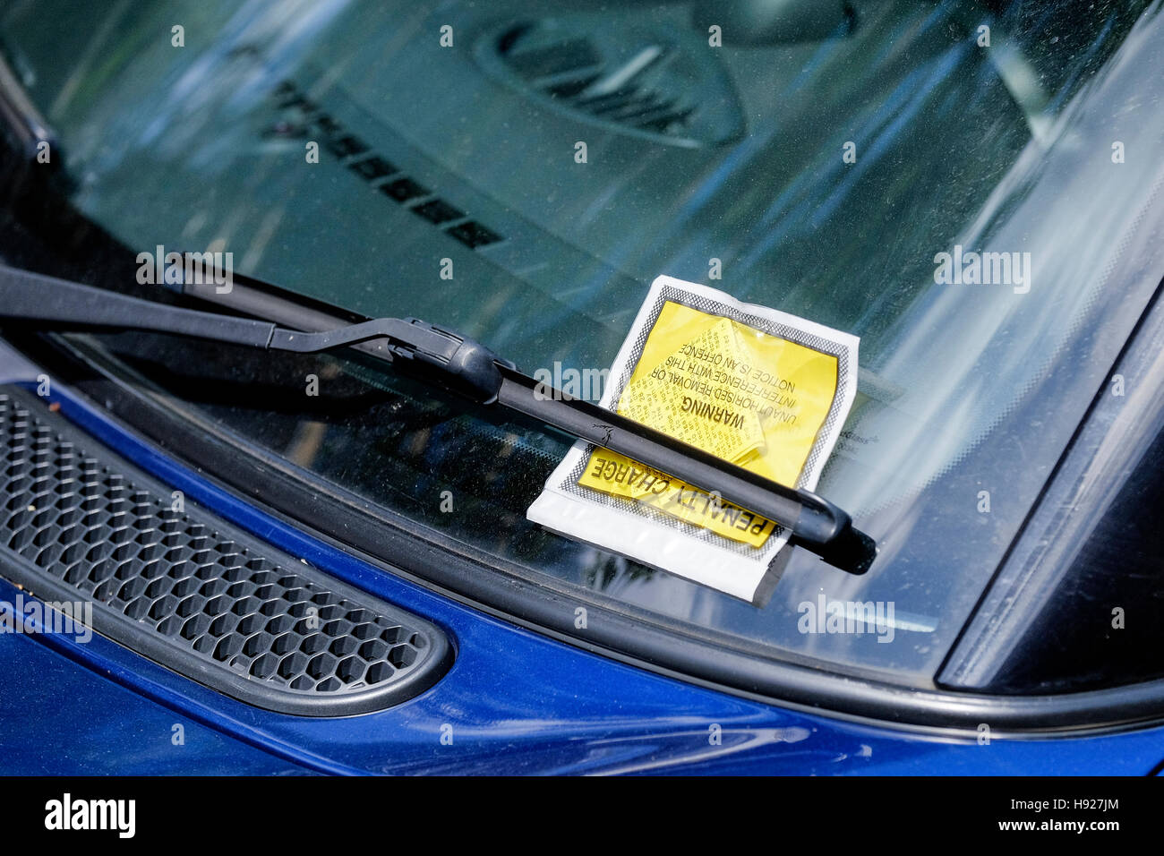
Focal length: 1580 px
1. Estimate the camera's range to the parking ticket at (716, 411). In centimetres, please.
Approximately 88.1 centimetres
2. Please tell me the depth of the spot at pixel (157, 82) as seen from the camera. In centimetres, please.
Approximately 115.6 centimetres
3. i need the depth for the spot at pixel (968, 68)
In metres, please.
Approximately 0.938 metres
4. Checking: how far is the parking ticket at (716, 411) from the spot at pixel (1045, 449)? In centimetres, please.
Approximately 17.8 centimetres
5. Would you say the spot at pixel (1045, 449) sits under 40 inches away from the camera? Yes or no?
Yes
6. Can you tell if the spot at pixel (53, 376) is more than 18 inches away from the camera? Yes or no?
Yes
